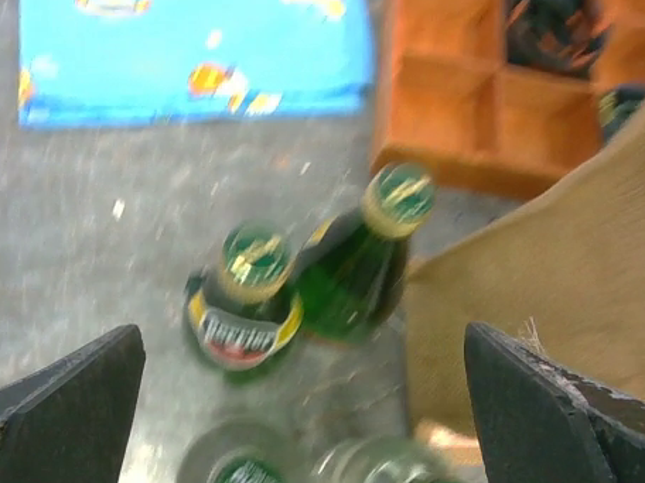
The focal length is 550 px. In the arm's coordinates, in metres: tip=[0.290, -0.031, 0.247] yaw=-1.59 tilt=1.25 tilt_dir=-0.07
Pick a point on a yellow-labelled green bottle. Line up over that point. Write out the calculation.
Yellow-labelled green bottle: at (249, 321)
Spot straight below the gripper: (253, 417)
Gap right in the image ≈ -0.010 m
Gap up in the image ≈ 0.031 m
Image right, in the arm's axes = (cos(yaw), sin(yaw)) = (cos(-1.59), sin(-1.59)) = (-0.019, -1.000)
Image up, in the arm's axes = (-sin(yaw), cos(yaw)) = (1.000, -0.019)
Move = gap right * image right + gap up * image up = -0.010 * (-0.019, -1.000) + 0.031 * (1.000, -0.019) = (0.031, 0.009) m
Goal = tip + move = (0.290, -0.031) + (0.031, 0.009) = (0.321, -0.022) m
Distance to move = sqrt(0.031^2 + 0.009^2) = 0.032 m
Lined up before the move (within 0.02 m)? 0.032 >= 0.02, so no
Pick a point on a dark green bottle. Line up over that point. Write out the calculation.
Dark green bottle: at (358, 264)
Spot straight below the gripper: (253, 417)
Gap right in the image ≈ 0.043 m
Gap up in the image ≈ 0.061 m
Image right, in the arm's axes = (cos(yaw), sin(yaw)) = (cos(-1.59), sin(-1.59)) = (-0.019, -1.000)
Image up, in the arm's axes = (-sin(yaw), cos(yaw)) = (1.000, -0.019)
Move = gap right * image right + gap up * image up = 0.043 * (-0.019, -1.000) + 0.061 * (1.000, -0.019) = (0.060, -0.044) m
Goal = tip + move = (0.290, -0.031) + (0.060, -0.044) = (0.350, -0.075) m
Distance to move = sqrt(0.060^2 + (-0.044)^2) = 0.074 m
Lined up before the move (within 0.02 m)? 0.074 >= 0.02, so no
